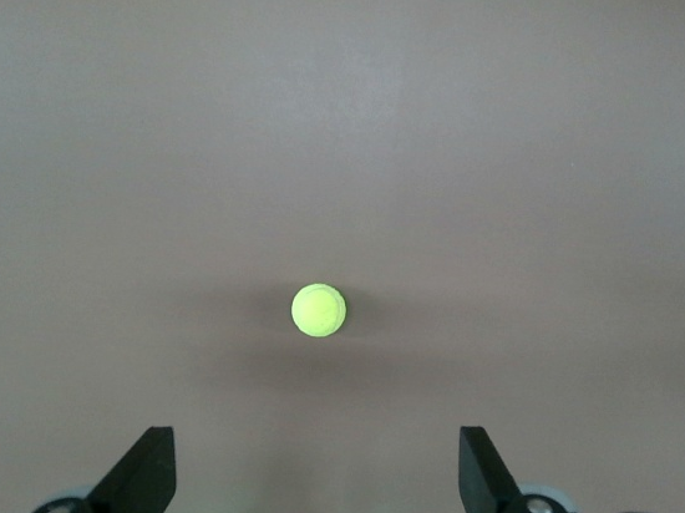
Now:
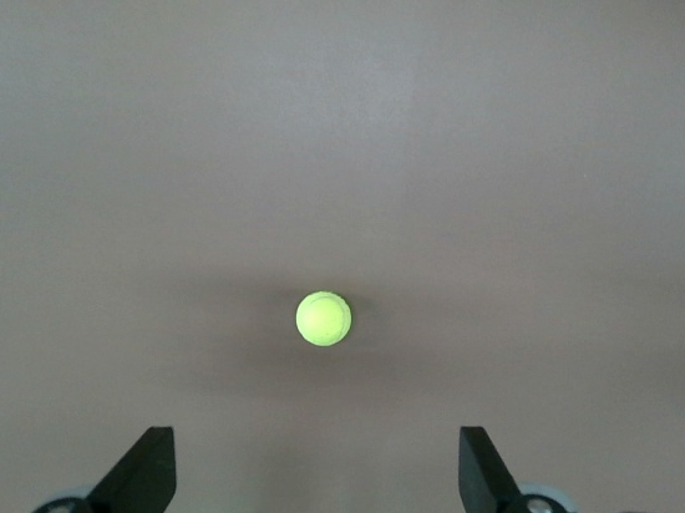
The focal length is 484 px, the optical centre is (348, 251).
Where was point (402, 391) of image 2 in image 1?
[398, 382]
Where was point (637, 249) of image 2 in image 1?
[625, 236]
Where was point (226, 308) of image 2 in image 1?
[222, 303]
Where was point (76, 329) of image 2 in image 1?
[76, 327]
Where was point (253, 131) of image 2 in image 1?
[246, 128]
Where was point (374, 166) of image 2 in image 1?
[365, 160]
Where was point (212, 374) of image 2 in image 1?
[210, 368]
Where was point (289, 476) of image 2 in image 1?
[288, 469]
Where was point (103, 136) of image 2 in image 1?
[100, 136]
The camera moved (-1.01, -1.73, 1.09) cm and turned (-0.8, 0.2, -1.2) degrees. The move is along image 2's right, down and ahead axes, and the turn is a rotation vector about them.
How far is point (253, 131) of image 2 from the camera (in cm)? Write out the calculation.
Same point in image 1: (246, 128)
Lens distortion: small
Corrected for the turn = (246, 128) rotated by (0.8, -0.2, 1.2) degrees = (247, 119)
Parallax in y = 119 - 131 = -12 px
Pixels from centre = 119 - 251 = -132 px
Depth = (focal length · move down - pixels from centre · move ahead) / parallax = (484 · (-1.73) - (-132) · 1.09) / (-12) = (-837.32 - (-143.88)) / (-12) = -693.44 / (-12) = 57.8 cm
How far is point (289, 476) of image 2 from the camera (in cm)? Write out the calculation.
Same point in image 1: (288, 469)
Lens distortion: small
Corrected for the turn = (288, 469) rotated by (0.8, -0.2, 1.2) degrees = (282, 460)
Parallax in y = 460 - 476 = -16 px
Pixels from centre = 460 - 251 = 209 px
Depth = (focal length · move down - pixels from centre · move ahead) / parallax = (484 · (-1.73) - 209 · 1.09) / (-16) = (-837.32 - 227.81) / (-16) = -1065.13 / (-16) = 66.6 cm
